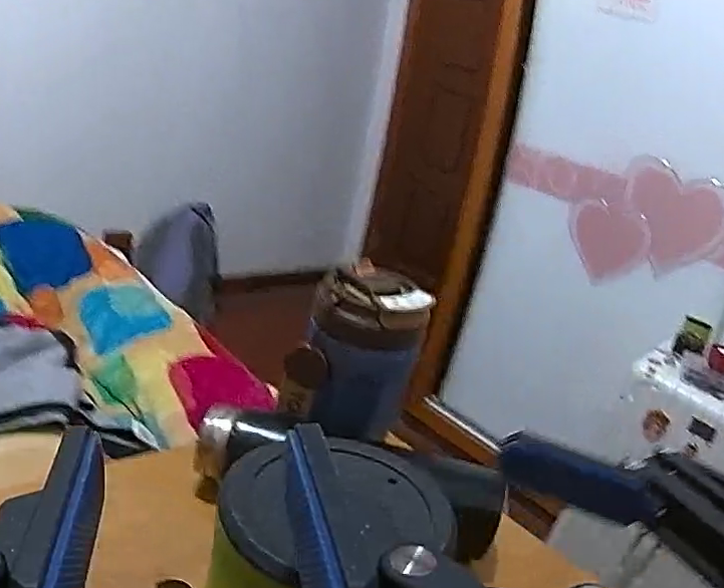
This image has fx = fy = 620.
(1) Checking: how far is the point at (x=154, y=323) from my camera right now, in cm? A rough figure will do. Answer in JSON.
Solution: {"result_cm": 87}
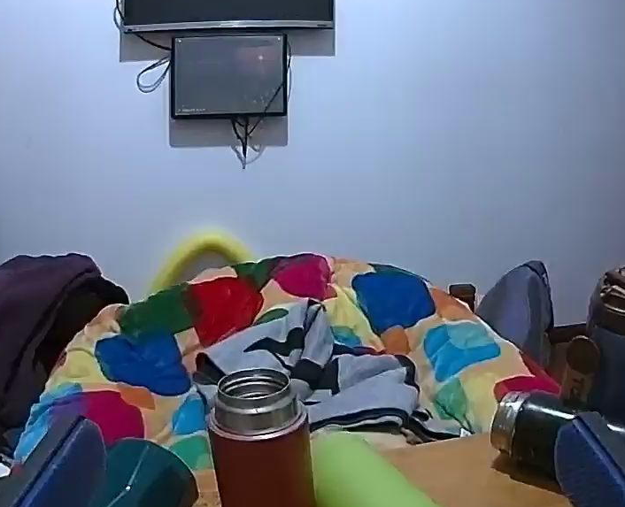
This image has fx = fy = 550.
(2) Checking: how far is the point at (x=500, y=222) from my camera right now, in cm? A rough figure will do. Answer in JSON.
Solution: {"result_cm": 215}
